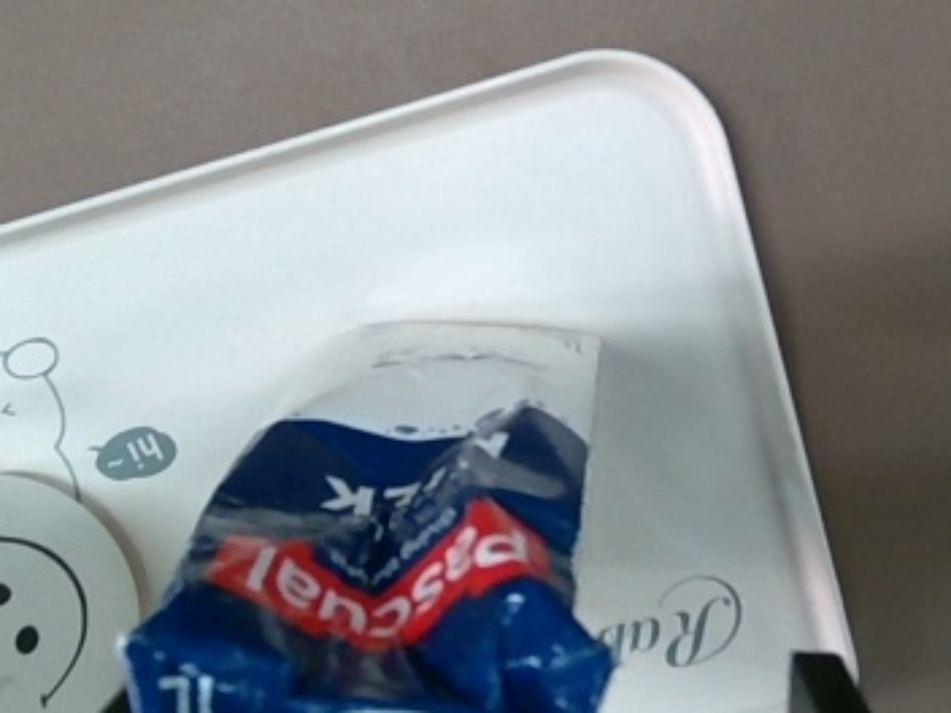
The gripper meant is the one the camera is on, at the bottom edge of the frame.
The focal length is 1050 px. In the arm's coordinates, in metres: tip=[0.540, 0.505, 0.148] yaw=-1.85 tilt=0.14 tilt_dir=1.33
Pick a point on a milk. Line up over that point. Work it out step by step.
Milk: at (398, 652)
Spot straight below the gripper: (608, 446)
Error right in the picture ≈ 0.000 m
Error up in the picture ≈ 0.031 m (measured parallel to the ground, though from here the point appears below the landing spot)
Picture right, in the arm's axes = (cos(yaw), sin(yaw)) = (cos(-1.85), sin(-1.85)) = (-0.276, -0.961)
Picture up, in the arm's axes = (-sin(yaw), cos(yaw)) = (0.961, -0.276)
Move = error right × picture right + error up × picture up = 0.000 × (-0.276, -0.961) + 0.031 × (0.961, -0.276) = (0.030, -0.009) m
Goal = tip + move = (0.540, 0.505) + (0.030, -0.009) = (0.570, 0.496) m
Distance to move = √(0.030² + (-0.009)²) = 0.031 m
Lined up to begin with (within 0.02 m)? 0.031 ≥ 0.02, so no
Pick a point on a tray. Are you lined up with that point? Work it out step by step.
Tray: at (601, 193)
Spot straight below the gripper: (608, 446)
Error right in the picture ≈ -0.001 m
Error up in the picture ≈ 0.075 m
Picture right, in the arm's axes = (cos(yaw), sin(yaw)) = (cos(-1.85), sin(-1.85)) = (-0.276, -0.961)
Picture up, in the arm's axes = (-sin(yaw), cos(yaw)) = (0.961, -0.276)
Move = error right × picture right + error up × picture up = -0.001 × (-0.276, -0.961) + 0.075 × (0.961, -0.276) = (0.072, -0.020) m
Goal = tip + move = (0.540, 0.505) + (0.072, -0.020) = (0.612, 0.485) m
Distance to move = √(0.072² + (-0.020)²) = 0.075 m
Lined up (within 0.02 m)? 0.075 ≥ 0.02, so no
